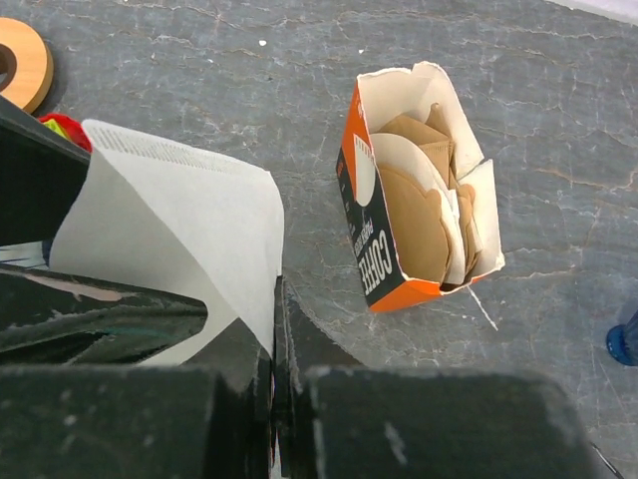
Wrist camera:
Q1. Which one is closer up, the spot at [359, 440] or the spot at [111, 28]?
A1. spot at [359, 440]

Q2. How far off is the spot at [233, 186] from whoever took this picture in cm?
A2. 12.4

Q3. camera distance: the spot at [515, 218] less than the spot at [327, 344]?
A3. no

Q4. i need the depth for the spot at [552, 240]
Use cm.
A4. 38.6

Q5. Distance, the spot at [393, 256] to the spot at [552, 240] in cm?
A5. 21.1

